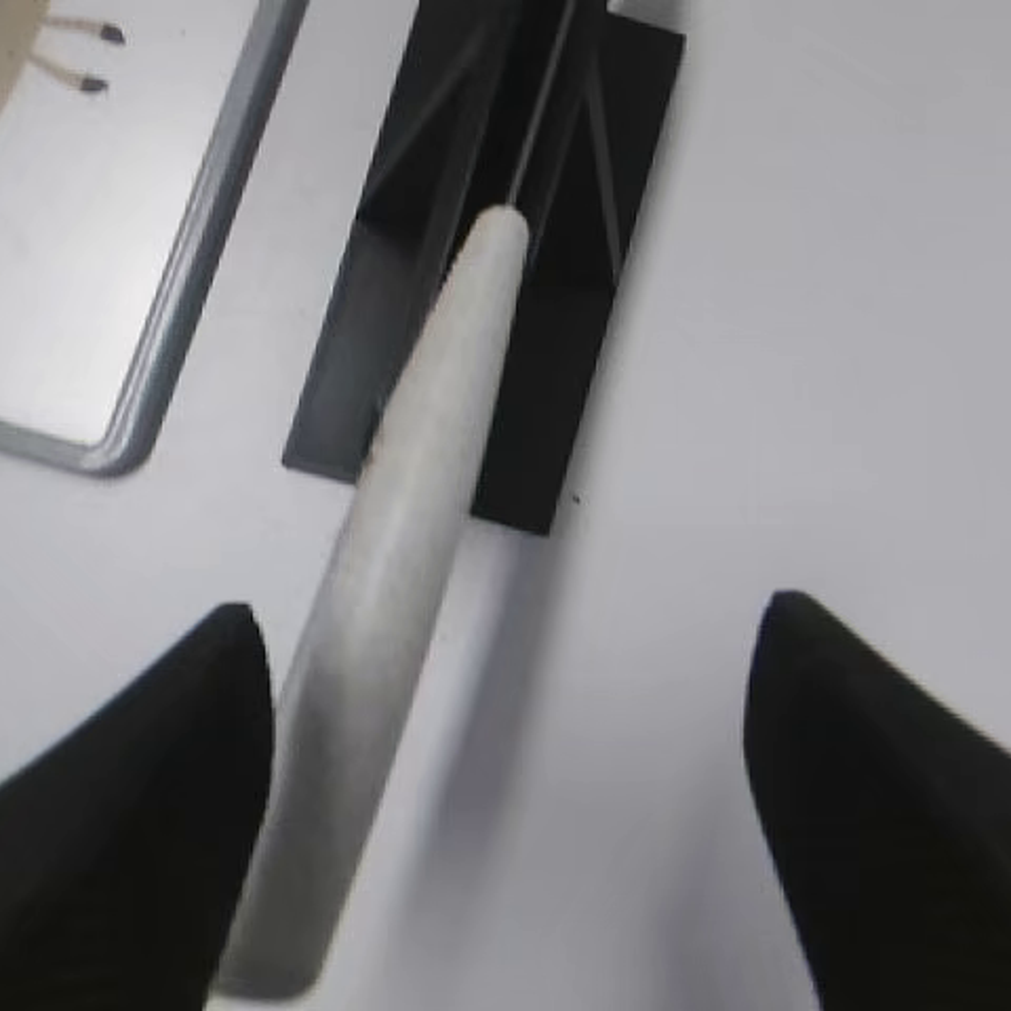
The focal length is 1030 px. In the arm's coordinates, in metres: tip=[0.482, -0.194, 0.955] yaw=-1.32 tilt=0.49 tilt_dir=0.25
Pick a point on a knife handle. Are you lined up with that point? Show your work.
Knife handle: at (386, 635)
Going straight down, the gripper lands at: (506, 595)
Offset right in the picture ≈ -0.018 m
Offset up in the picture ≈ 0.003 m
Picture right, in the arm's axes = (cos(yaw), sin(yaw)) = (cos(-1.32), sin(-1.32)) = (0.248, -0.969)
Picture up, in the arm's axes = (-sin(yaw), cos(yaw)) = (0.969, 0.248)
Move = offset right × picture right + offset up × picture up = -0.018 × (0.248, -0.969) + 0.003 × (0.969, 0.248) = (-0.002, 0.018) m
New position = tip + move = (0.482, -0.194) + (-0.002, 0.018) = (0.480, -0.176) m
Length of the move = √((-0.002)² + 0.018²) = 0.018 m
Lined up (within 0.02 m)? 0.018 < 0.02, so yes
